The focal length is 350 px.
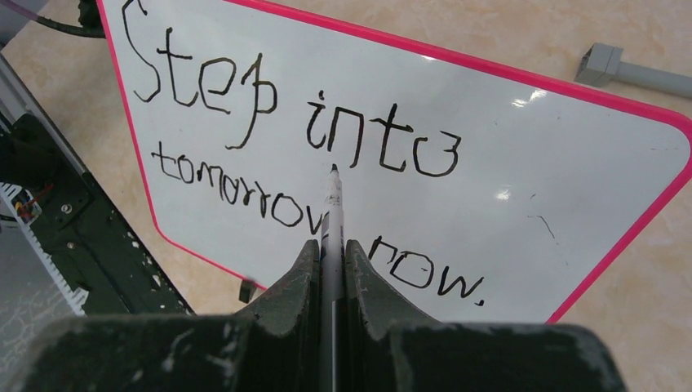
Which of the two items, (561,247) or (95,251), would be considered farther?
(95,251)

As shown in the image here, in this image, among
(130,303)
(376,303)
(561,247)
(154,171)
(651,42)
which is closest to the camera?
(376,303)

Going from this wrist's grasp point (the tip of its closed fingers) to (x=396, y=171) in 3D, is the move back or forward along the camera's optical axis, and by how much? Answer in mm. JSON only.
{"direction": "forward", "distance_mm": 106}

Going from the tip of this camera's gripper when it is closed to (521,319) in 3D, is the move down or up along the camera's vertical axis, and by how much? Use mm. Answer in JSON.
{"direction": "down", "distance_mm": 76}

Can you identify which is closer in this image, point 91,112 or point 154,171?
point 154,171

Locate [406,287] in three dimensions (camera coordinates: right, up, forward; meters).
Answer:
(0.053, -0.078, 0.312)

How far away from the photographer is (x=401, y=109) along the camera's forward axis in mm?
229

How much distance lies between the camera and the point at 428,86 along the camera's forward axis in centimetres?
21.4

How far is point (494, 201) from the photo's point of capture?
0.770ft

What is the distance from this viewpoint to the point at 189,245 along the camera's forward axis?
42.7 cm

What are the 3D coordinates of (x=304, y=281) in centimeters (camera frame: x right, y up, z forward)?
(-1.1, -2.2, 9.4)

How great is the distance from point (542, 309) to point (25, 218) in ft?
2.239

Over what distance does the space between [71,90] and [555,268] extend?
0.696m

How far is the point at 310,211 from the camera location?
31.3cm

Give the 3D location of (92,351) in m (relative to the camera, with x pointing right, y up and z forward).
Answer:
(-0.023, -0.014, 0.031)

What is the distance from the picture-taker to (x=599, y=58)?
1.245 feet

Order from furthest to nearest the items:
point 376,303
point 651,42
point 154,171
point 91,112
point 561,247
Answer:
point 91,112 → point 651,42 → point 154,171 → point 561,247 → point 376,303

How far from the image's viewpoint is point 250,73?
0.262 meters

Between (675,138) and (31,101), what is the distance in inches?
31.00

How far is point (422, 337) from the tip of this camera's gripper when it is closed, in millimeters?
117

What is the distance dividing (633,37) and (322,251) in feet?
1.619

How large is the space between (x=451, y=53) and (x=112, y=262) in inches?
20.06

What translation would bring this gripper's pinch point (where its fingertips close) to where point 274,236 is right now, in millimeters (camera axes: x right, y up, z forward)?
(-68, -17, 203)

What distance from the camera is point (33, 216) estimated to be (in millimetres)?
519

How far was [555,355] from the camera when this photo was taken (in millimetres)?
32

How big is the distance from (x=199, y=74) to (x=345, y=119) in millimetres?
130

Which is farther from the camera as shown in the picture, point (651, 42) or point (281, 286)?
point (651, 42)
